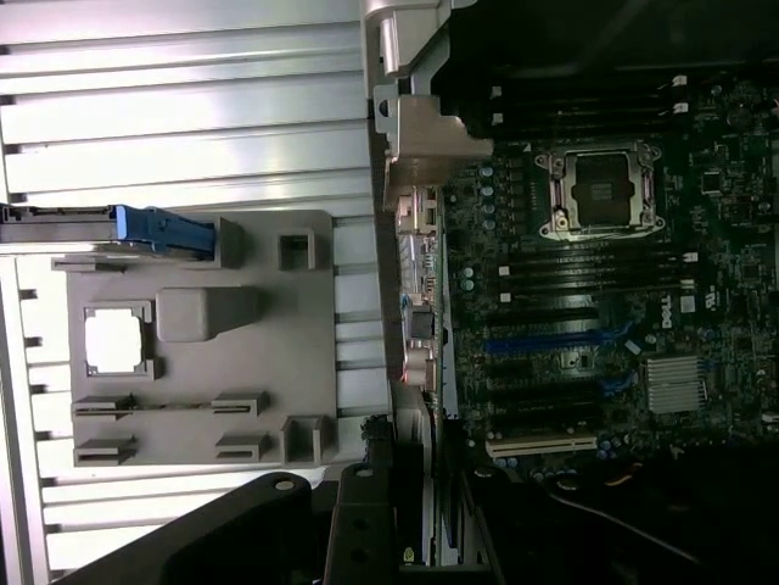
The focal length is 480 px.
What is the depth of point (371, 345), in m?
0.401
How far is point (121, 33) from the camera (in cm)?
38.9
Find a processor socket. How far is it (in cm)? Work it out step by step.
Pixel: (601, 183)
Endpoints: (551, 194), (654, 188)
Apparent size = sqrt((654 - 551)^2 + (194 - 188)^2) = 103 px
Real size ≈ 8.3 cm
Distance from the camera = focal length * real size / apparent size = 480 * 8.3 / 103 = 38.7 cm
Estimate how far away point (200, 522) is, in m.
0.086
